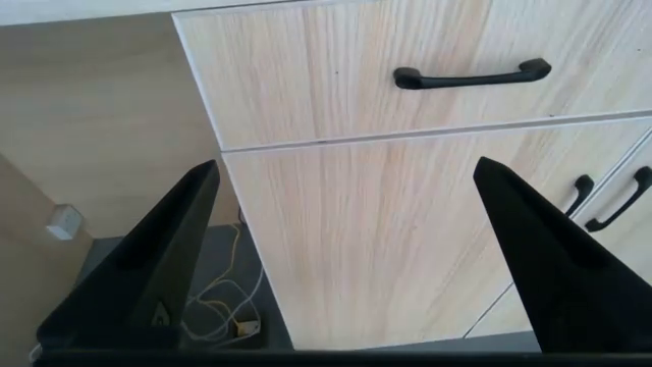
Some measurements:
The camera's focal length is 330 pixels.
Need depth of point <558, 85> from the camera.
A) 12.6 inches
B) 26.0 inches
A
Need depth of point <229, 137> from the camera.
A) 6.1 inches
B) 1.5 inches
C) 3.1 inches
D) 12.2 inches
D
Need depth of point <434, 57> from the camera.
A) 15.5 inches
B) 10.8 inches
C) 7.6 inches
B
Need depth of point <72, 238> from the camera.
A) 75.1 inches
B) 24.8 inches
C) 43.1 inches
C
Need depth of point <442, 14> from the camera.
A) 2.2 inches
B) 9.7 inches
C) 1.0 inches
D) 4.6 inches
B
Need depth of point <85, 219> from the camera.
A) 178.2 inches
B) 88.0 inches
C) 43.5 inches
C
